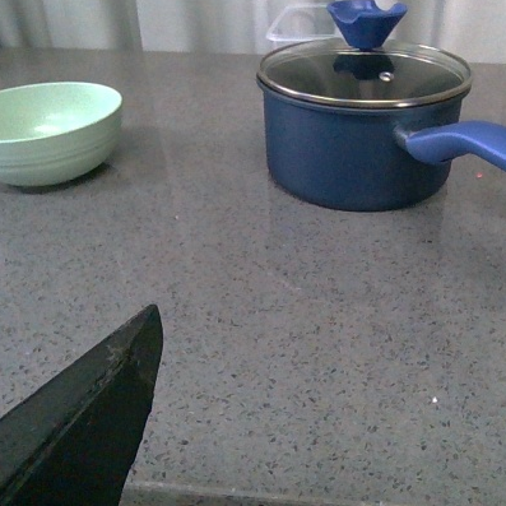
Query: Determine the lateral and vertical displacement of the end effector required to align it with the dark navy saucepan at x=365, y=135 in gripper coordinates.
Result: 2.3cm to the right, 6.5cm down.
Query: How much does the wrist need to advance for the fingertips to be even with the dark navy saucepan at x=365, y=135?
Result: 25.6cm.
